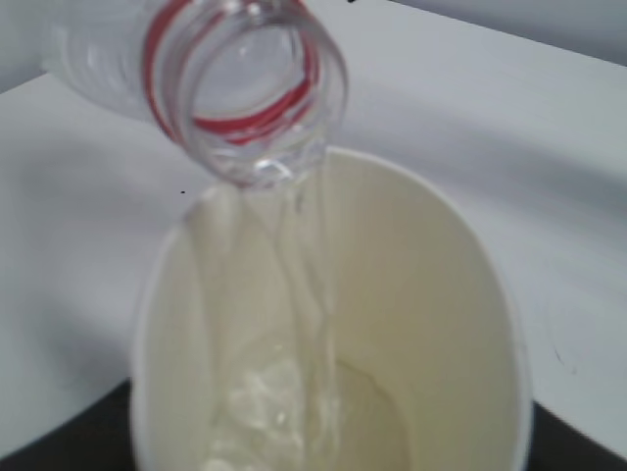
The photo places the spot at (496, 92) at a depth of fifty-three centimetres.
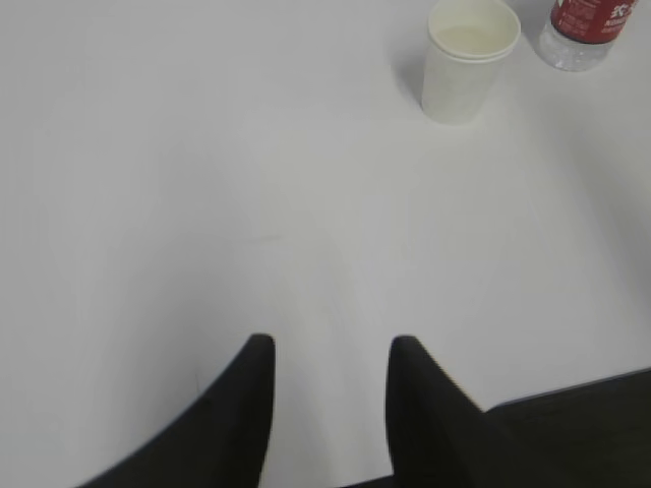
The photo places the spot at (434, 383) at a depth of nine centimetres.
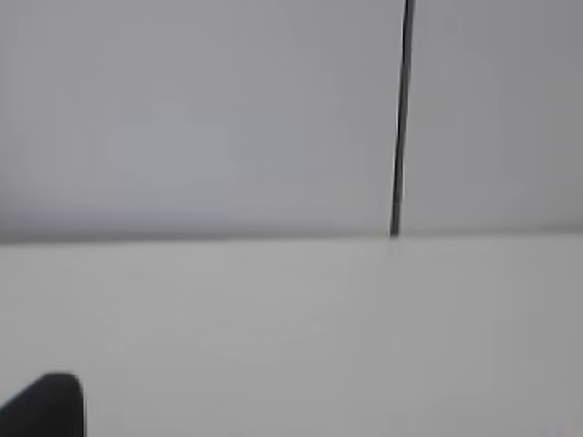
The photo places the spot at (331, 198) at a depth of seventy-five centimetres.
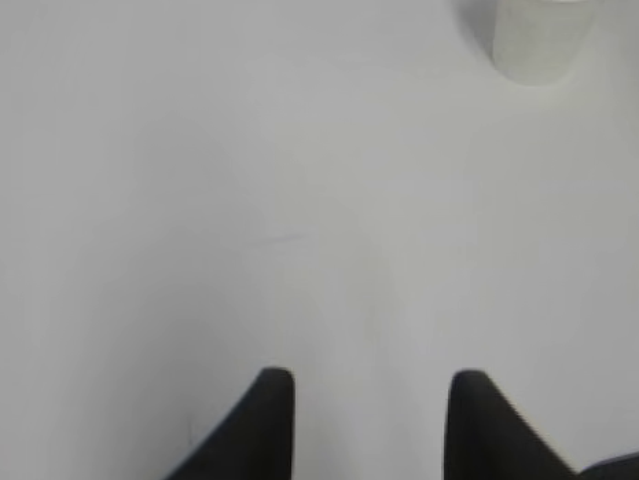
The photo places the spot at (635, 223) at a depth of thirty-seven centimetres.
